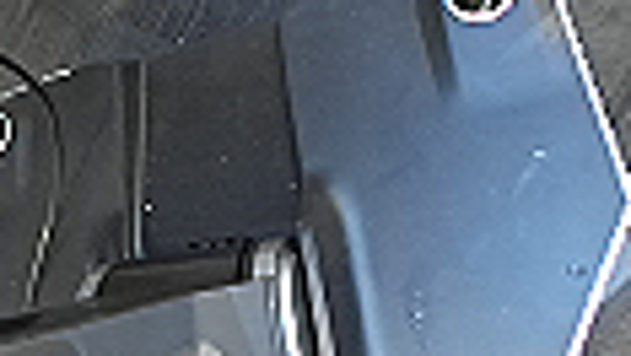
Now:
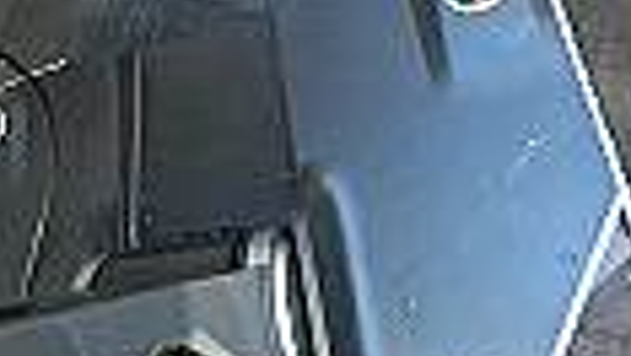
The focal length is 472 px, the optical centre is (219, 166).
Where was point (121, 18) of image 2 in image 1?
out of view
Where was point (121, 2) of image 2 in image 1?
out of view
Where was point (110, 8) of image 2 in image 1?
out of view
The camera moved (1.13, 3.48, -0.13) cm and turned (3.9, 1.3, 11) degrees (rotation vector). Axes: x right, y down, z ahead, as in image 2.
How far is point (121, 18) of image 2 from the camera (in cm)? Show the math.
In image 1: out of view, so can't triangulate
Depth: about 87.0 cm
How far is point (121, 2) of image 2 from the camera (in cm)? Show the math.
In image 1: out of view, so can't triangulate
Depth: about 87.5 cm
